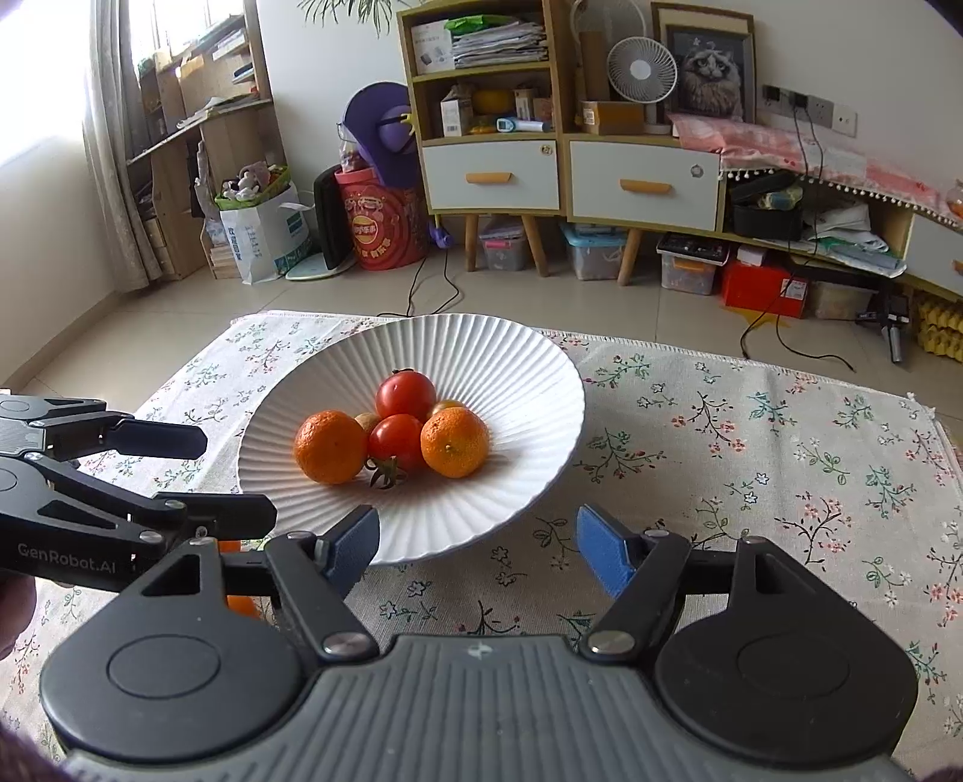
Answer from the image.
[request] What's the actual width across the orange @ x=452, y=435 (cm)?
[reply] 3.5 cm
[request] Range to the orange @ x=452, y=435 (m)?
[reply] 0.225 m
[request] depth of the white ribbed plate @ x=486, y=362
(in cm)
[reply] 30.0 cm
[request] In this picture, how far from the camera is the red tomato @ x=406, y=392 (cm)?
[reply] 26.9 cm
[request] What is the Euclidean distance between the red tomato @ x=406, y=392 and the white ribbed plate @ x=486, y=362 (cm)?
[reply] 6.1 cm
